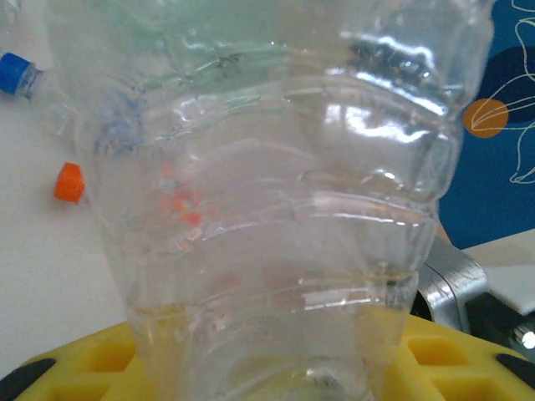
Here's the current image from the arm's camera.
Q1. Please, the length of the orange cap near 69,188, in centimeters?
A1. 2.9 cm.

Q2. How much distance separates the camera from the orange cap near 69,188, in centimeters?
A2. 24.9 cm.

